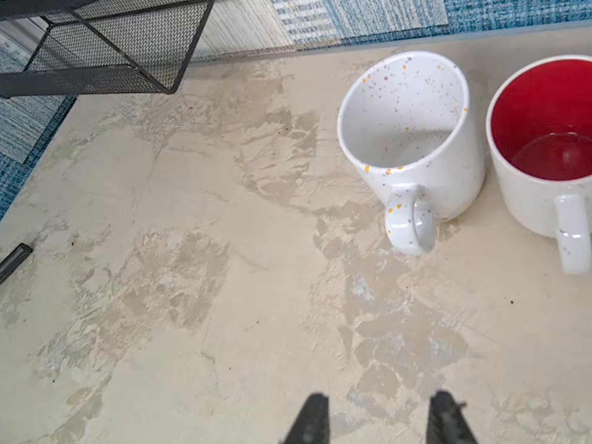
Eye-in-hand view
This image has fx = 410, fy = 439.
Prompt: Quick one: depth of the spot at pixel (267, 184)?
a. 43 centimeters
b. 84 centimeters
c. 30 centimeters
d. 60 centimeters
Response: a. 43 centimeters

Prompt: Range to the spot at pixel (151, 287)?
a. 86 centimeters
b. 45 centimeters
Response: b. 45 centimeters

Prompt: Guess how far the spot at pixel (537, 129) is from the lens.
a. 27 centimeters
b. 15 centimeters
Response: a. 27 centimeters

Prompt: depth of the spot at pixel (196, 92)
a. 56 centimeters
b. 12 centimeters
c. 6 centimeters
d. 26 centimeters
Response: a. 56 centimeters

Prompt: What is the Euclidean distance between the spot at pixel (394, 440) and the spot at pixel (537, 129)?
a. 41 centimeters
b. 22 centimeters
Response: b. 22 centimeters

Prompt: Is the spot at pixel (67, 386) farther from the camera than the spot at pixel (3, 90)?
a. Yes
b. No
Response: b. No

Prompt: Need depth of the spot at pixel (394, 440) from the camera.
a. 130 centimeters
b. 60 centimeters
c. 27 centimeters
d. 284 centimeters
Response: c. 27 centimeters

